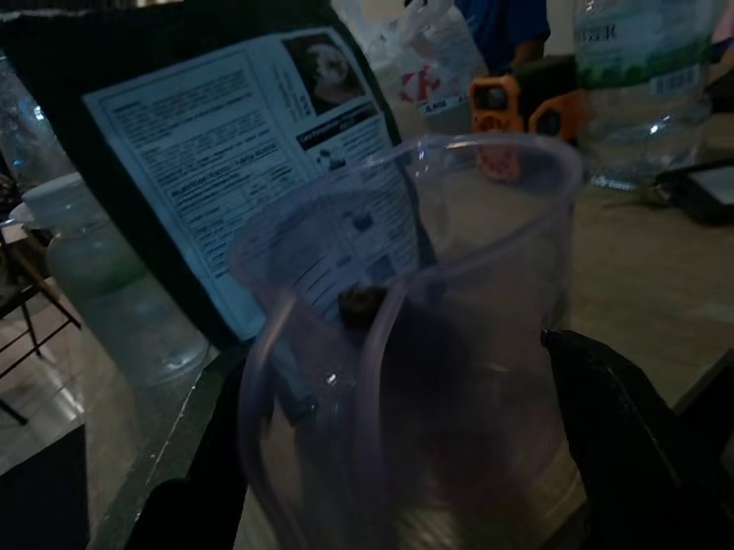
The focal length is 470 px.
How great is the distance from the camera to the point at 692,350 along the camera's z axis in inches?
7.32

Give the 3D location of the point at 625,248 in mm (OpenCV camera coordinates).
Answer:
(146, -13, 260)

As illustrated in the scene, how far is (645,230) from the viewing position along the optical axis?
0.878ft

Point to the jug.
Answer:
(482,229)

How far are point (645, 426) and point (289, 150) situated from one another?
0.538 feet

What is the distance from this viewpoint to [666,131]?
0.272 metres

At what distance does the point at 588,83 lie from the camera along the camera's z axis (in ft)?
0.919

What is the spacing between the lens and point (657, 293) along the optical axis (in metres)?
0.219

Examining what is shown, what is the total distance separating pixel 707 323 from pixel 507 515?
122mm

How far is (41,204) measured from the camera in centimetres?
24.6

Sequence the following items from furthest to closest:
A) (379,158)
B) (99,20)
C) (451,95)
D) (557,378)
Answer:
(451,95) > (379,158) > (99,20) > (557,378)

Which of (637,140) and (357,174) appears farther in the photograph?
(637,140)

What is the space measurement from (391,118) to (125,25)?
126 mm

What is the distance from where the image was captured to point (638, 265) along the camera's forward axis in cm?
24.3

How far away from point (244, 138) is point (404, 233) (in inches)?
3.15

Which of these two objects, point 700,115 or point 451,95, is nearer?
point 700,115

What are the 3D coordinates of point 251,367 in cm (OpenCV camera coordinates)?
(-2.0, 1.7, 7.9)

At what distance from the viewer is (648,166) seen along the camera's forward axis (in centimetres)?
28.8
